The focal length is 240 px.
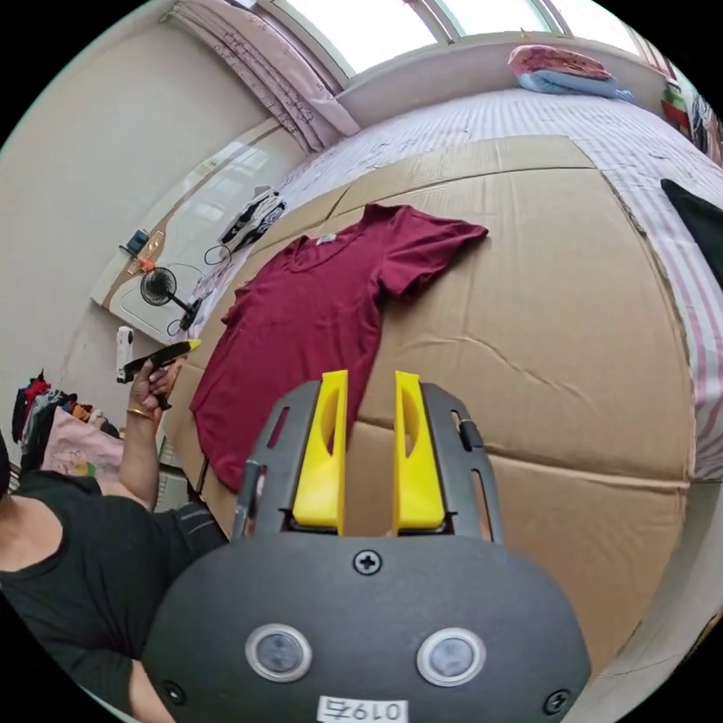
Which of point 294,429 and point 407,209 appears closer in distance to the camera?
point 294,429

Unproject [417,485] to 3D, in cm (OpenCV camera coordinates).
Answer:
(1.6, 3.6, 6.4)

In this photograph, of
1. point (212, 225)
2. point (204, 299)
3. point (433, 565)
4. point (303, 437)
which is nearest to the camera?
point (433, 565)

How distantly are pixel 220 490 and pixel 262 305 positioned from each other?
36.6 cm

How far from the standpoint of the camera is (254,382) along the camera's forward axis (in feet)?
1.183

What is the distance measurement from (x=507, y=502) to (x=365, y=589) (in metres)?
0.144

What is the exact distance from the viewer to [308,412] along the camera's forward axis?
0.294ft

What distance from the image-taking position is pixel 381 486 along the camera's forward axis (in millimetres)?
186

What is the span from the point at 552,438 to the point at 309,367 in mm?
262

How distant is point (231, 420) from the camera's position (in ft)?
1.171

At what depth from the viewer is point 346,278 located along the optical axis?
0.350m

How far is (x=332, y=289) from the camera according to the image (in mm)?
355

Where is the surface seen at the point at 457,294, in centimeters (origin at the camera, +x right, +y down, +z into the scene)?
(9.8, -6.9, 23.3)

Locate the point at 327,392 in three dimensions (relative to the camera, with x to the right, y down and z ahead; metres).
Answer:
(-0.014, 0.013, 0.101)

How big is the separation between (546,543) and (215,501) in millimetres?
438

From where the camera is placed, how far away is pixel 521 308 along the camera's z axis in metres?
0.187

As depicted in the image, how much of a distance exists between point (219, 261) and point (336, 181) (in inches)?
28.47

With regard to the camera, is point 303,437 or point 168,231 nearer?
point 303,437

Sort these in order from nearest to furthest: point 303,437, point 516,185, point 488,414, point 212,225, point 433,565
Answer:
point 433,565 < point 303,437 < point 488,414 < point 516,185 < point 212,225

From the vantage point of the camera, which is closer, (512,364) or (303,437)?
(303,437)

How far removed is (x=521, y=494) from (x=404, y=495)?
126 millimetres

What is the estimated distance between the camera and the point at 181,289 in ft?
3.363

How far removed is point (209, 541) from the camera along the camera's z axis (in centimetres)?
26.3
